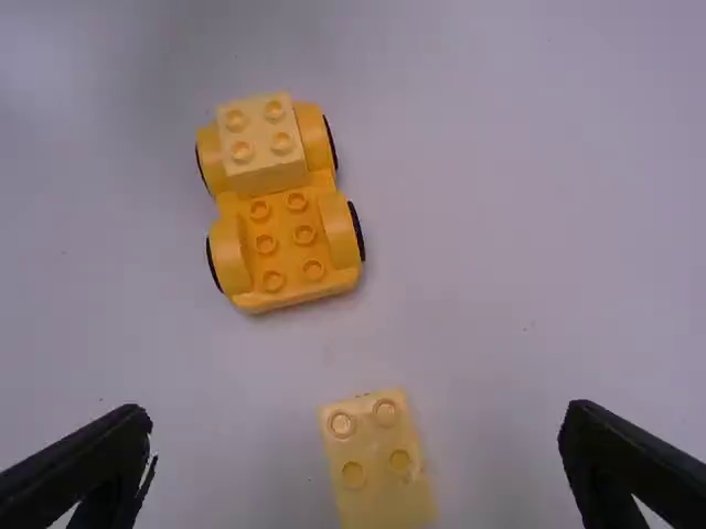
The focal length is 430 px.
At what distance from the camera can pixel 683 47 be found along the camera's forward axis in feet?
0.774

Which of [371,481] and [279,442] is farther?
[279,442]

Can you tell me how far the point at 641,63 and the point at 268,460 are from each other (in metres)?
0.273

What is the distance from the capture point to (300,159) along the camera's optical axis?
17.2 centimetres

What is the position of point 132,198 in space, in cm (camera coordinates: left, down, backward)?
(10.8, -3.5, -21.0)

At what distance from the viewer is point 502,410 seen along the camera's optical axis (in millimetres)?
169

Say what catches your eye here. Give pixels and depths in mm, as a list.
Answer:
- yellow block [261, 142]: 174 mm

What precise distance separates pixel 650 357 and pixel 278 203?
16.6 centimetres

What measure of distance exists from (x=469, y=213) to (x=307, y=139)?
0.081 m

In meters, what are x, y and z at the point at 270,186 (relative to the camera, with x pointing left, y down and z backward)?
(0.035, -0.035, -0.180)

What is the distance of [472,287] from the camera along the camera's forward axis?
188mm

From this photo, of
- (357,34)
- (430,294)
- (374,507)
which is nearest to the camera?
(374,507)

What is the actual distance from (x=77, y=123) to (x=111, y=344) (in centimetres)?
12.7

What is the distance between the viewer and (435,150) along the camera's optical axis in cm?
21.5

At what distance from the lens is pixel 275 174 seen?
17.5cm

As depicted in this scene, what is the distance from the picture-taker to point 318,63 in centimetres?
23.9

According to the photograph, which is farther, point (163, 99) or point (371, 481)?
point (163, 99)

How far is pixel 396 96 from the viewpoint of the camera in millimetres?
229
